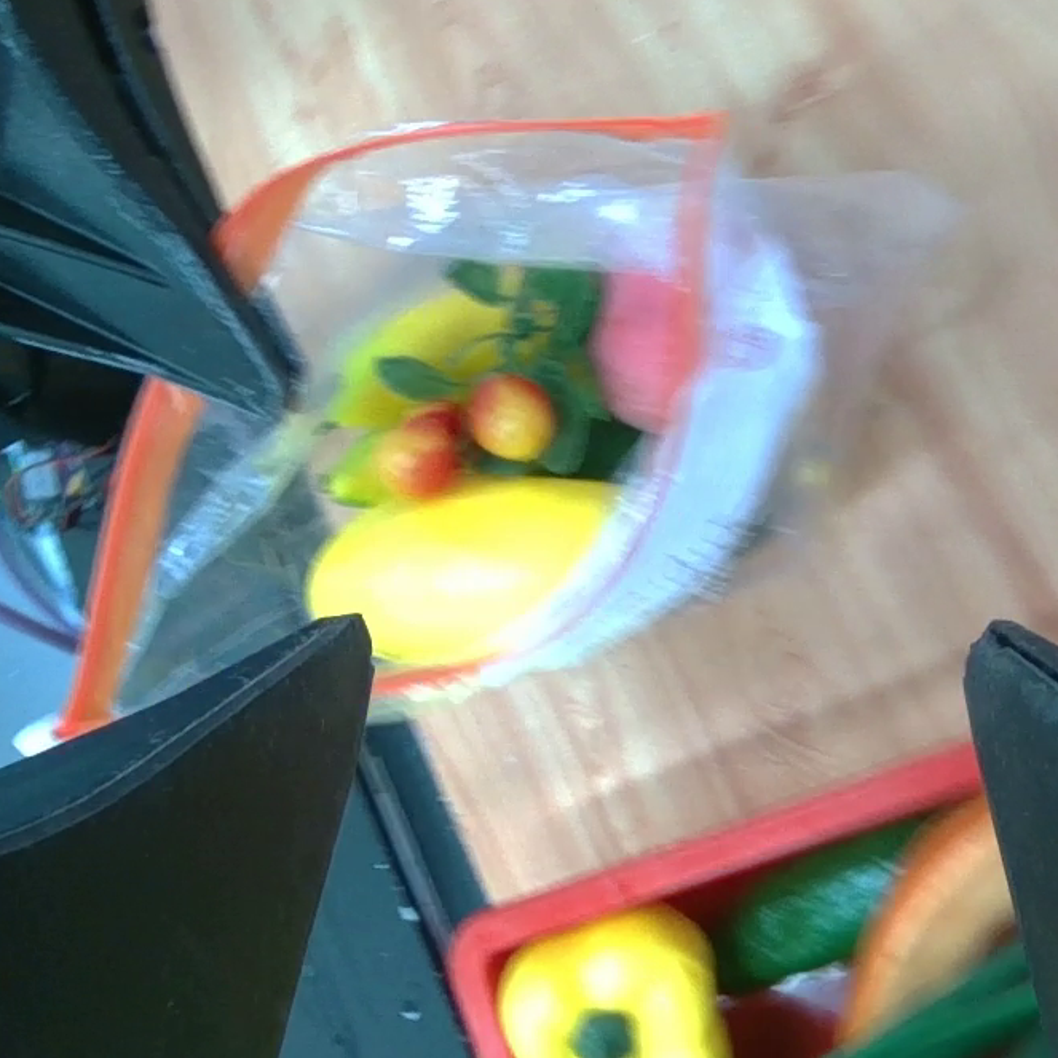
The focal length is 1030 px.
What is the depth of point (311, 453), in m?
0.278
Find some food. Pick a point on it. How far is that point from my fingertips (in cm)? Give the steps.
Where the fingertips would meet: at (660, 640), depth ≈ 14.9 cm
Food: at (610, 1017), depth ≈ 33.4 cm
Ahead = object depth − fingertip depth = 33.4 − 14.9 = 18.5 cm
Right of the fingertips ≈ -1.7 cm
Down from the fingertips ≈ 14.4 cm
Distance = √(ahead² + right² + down²) = √(18.5² + (-1.7)² + 14.4²) = 23.5 cm
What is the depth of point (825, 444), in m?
0.410
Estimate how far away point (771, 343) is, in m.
0.238
